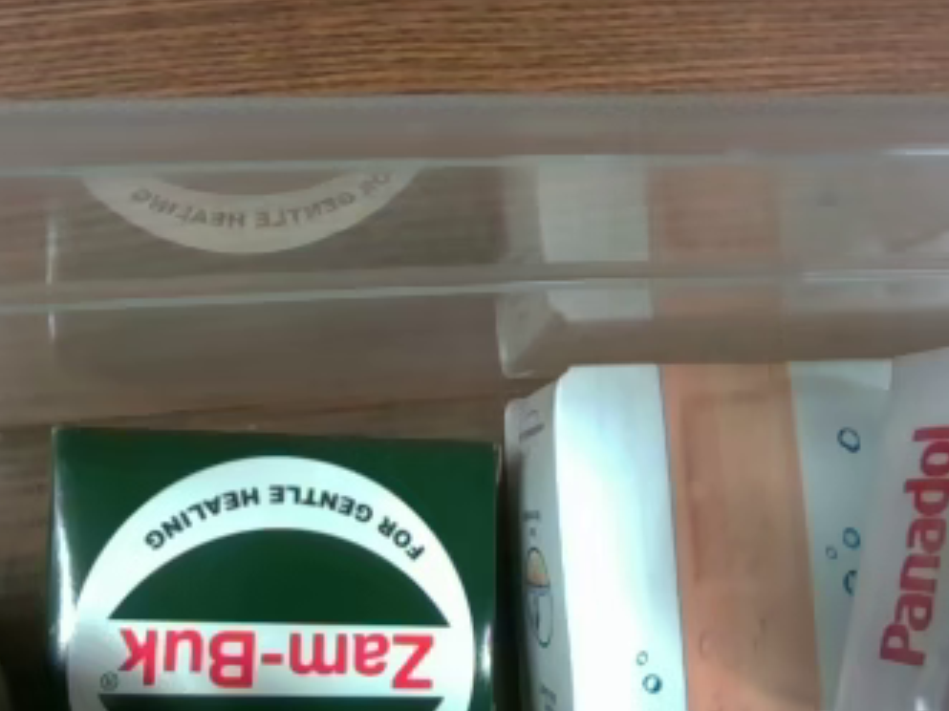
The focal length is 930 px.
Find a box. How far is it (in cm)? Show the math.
Pixel: (270, 560)
Edge pixels: (62, 657), (486, 661)
Size in the image = √((486 - 62)² + (661 - 657)²) = 424 px
Actual size ≈ 5.8 cm
Distance = focal length × actual size / size in the image = 930 × 5.8 / 424 = 12.7 cm
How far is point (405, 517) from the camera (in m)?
0.132
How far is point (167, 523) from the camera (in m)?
0.128
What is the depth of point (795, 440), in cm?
12.7
